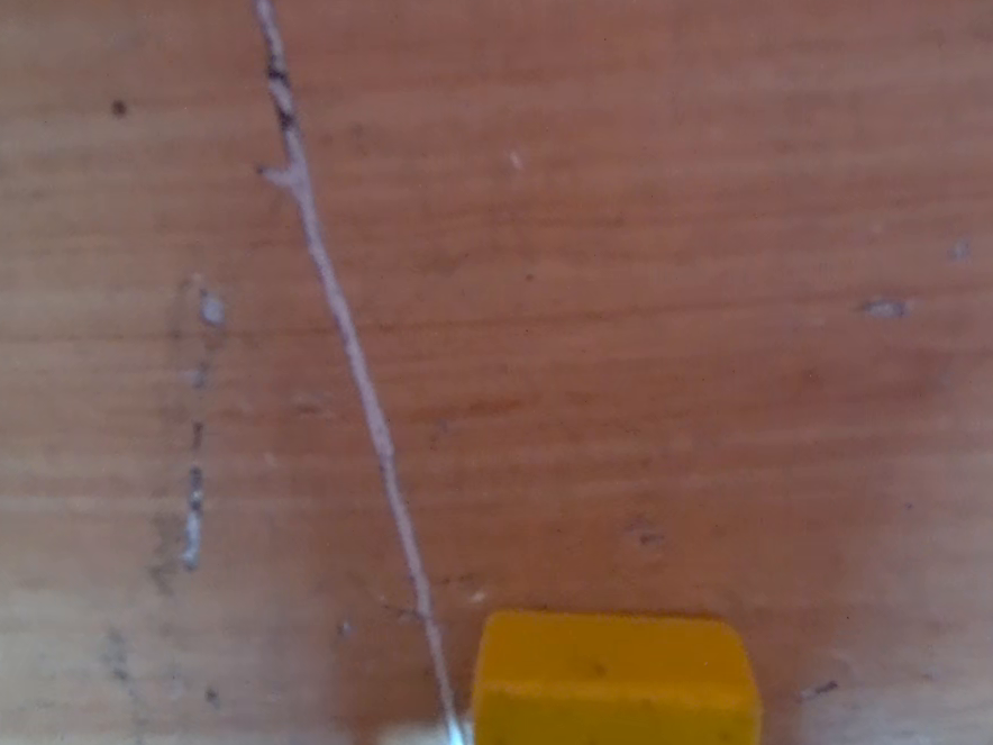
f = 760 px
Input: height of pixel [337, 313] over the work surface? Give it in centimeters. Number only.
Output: 0.0
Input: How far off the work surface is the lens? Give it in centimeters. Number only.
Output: 7.7
